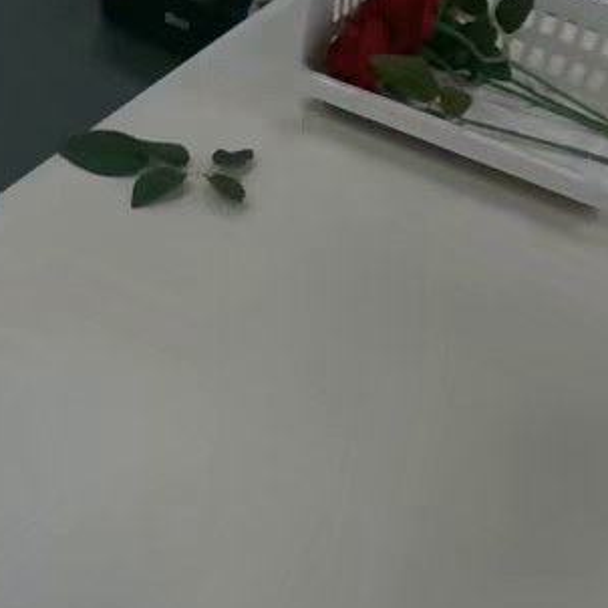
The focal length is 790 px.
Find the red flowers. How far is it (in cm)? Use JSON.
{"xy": [393, 21], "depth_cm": 76.6}
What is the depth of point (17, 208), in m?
0.577
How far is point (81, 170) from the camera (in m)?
0.625
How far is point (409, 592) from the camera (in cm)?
43.7
